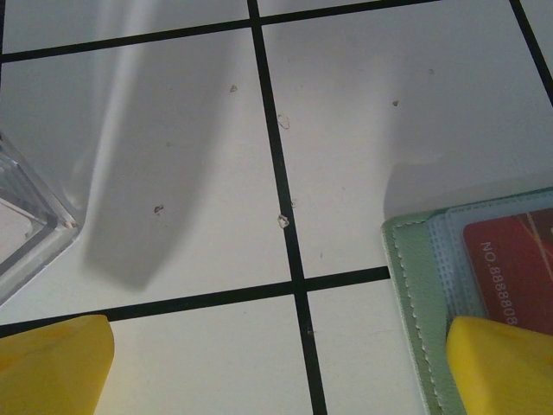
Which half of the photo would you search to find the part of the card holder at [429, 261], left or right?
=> Right.
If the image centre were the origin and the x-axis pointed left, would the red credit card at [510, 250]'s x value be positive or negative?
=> Negative.
